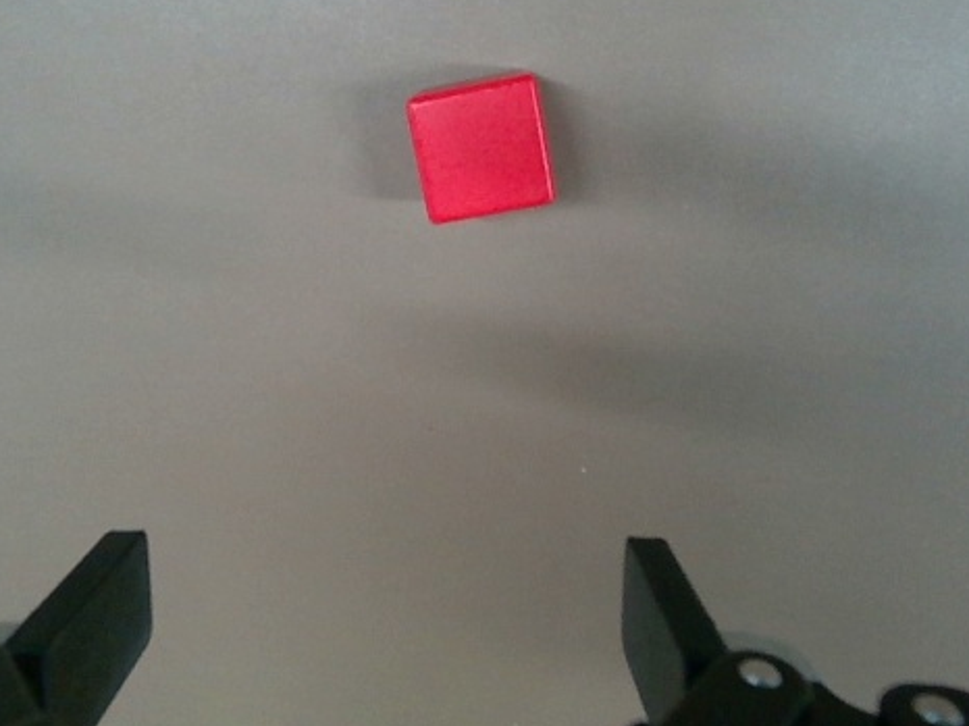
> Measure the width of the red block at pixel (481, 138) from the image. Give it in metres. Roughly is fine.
Approx. 0.05 m.
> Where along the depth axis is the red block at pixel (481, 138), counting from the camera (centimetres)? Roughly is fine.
Approx. 30 cm.
